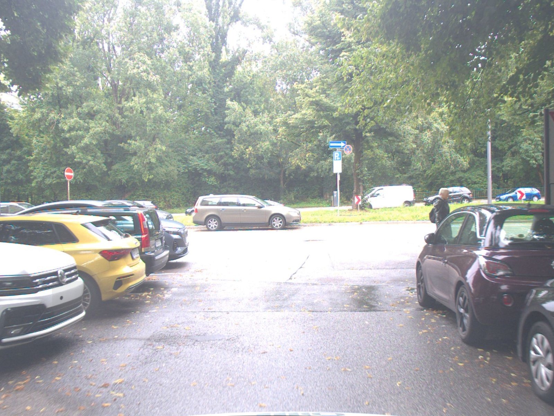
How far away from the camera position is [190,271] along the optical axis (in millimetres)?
12390

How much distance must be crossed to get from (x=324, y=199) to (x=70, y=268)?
57.0 meters

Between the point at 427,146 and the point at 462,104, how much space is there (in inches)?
1790

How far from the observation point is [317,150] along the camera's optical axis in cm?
6703

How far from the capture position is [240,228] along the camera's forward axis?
25252 mm

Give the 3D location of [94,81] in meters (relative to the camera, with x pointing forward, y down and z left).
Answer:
(57.88, -12.50, 19.01)

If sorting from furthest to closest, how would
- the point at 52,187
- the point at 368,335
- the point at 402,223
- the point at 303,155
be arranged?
1. the point at 52,187
2. the point at 303,155
3. the point at 402,223
4. the point at 368,335

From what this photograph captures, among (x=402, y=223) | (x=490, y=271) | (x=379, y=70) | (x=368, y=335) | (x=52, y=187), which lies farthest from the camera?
(x=52, y=187)

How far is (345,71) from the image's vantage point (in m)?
13.3

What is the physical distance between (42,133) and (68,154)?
354cm

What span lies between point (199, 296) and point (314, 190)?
5541cm

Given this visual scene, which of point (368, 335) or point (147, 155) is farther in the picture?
point (147, 155)

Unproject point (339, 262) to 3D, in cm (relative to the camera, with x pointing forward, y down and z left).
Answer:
(1329, 123, -148)

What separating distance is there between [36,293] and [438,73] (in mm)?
6655

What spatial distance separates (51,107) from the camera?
5521cm

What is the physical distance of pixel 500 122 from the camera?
14.3m

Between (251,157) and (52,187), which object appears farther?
(52,187)

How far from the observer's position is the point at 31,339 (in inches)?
210

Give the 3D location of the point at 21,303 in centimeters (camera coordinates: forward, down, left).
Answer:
(524, 86, 241)

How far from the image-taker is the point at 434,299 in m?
8.28

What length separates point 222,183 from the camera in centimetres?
6545

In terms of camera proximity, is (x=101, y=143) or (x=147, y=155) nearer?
(x=147, y=155)

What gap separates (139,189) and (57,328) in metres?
55.6
